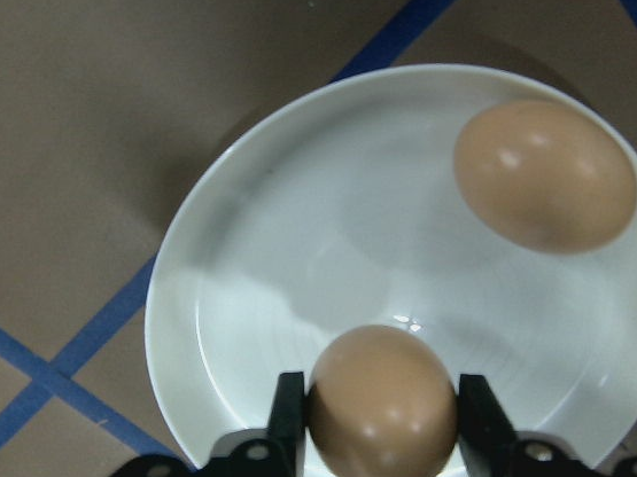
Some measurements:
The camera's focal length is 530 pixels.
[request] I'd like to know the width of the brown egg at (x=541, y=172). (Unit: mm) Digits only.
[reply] 54
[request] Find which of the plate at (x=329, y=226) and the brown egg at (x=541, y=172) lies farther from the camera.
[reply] plate
